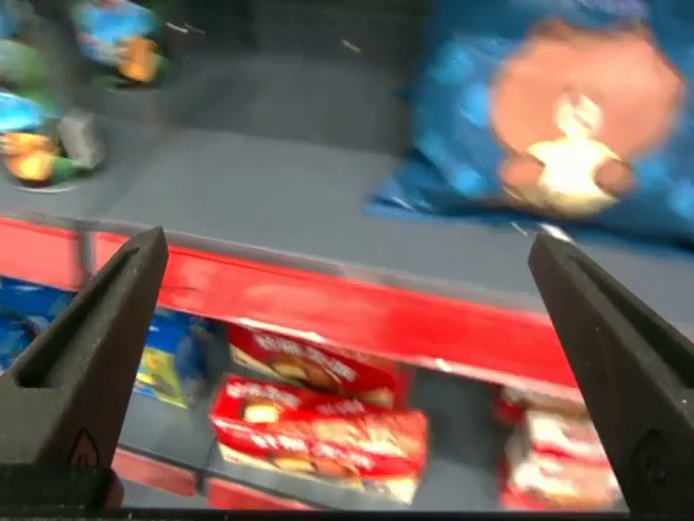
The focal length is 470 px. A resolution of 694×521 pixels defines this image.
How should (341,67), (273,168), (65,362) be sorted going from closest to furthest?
(65,362)
(273,168)
(341,67)

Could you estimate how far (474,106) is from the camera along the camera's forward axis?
0.26 m

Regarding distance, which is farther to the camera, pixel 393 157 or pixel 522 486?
pixel 522 486

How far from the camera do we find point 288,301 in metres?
0.28

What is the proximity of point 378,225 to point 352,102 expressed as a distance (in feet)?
0.53

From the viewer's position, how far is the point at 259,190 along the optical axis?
0.32 meters

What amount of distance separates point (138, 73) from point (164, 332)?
294 mm

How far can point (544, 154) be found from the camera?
10.02 inches

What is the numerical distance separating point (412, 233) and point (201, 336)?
16.81 inches

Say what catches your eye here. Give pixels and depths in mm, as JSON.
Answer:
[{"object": "shrimp chip bag", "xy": [567, 116], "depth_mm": 246}]

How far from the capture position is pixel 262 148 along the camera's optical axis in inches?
13.90

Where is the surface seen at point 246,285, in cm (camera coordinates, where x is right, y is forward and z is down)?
(-6.1, 28.2, 1.5)

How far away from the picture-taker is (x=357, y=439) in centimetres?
49.4

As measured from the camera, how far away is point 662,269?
0.899ft

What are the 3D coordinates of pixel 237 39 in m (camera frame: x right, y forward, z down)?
(-0.112, 0.477, -0.226)

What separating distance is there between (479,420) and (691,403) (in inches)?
22.66

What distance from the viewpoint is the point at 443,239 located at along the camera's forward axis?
28.7 centimetres

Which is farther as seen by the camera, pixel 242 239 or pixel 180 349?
pixel 180 349
